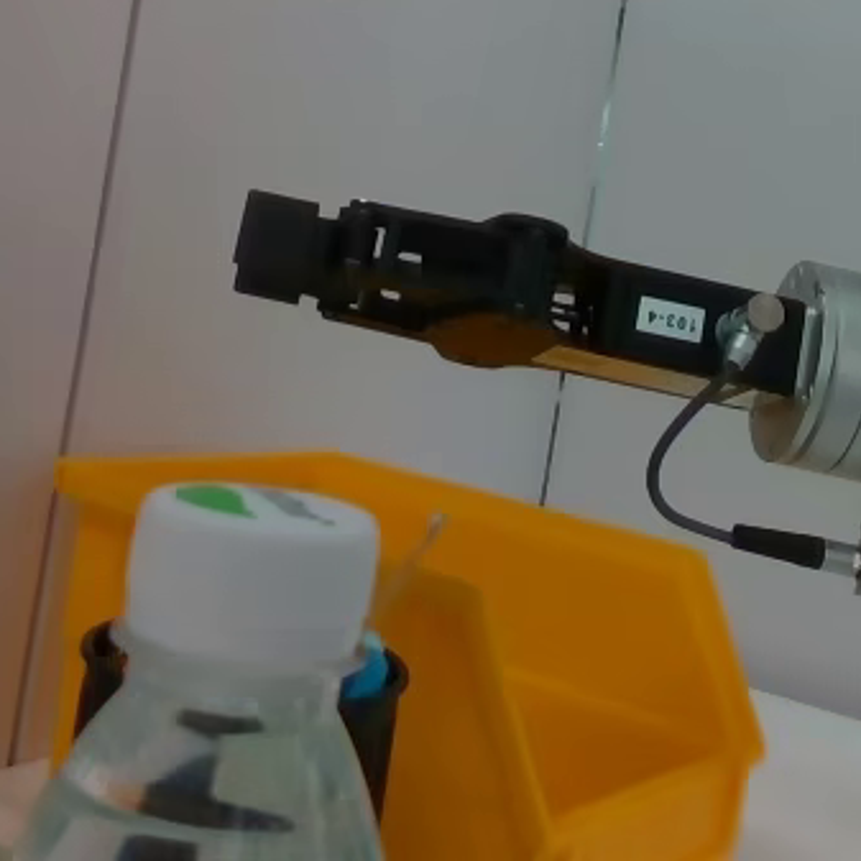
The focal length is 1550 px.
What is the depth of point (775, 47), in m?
0.895
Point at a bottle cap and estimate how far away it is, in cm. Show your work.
Position in the image: (251, 558)
Edges: (132, 555), (371, 595)
Size in the image = √((371 - 132)² + (595 - 555)²) = 242 px
Real size ≈ 3.1 cm
Depth = focal length × real size / size in the image = 1550 × 3.1 / 242 = 19.9 cm
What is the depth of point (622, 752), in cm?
55.1
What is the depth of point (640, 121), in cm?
92.3
